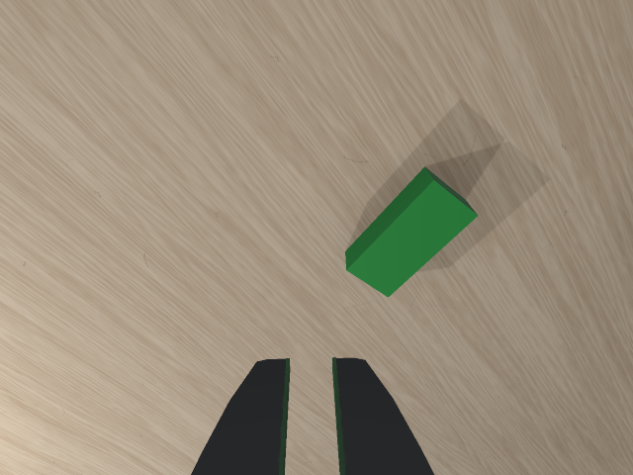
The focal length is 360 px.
Prompt: Is the separation between the spot at pixel (203, 357) and the camera under 34 centimeters?
A. No B. Yes
Response: B.

Prompt: If I'm looking through this camera, how far away is the block @ (408, 233)?
A. 9.9 centimeters B. 3.0 centimeters C. 18.0 centimeters D. 5.4 centimeters
Response: C.

Prompt: At what distance from the camera does the spot at pixel (109, 454) appear?
A. 117.9 centimeters B. 224.7 centimeters C. 32.4 centimeters D. 61.8 centimeters
Response: C.

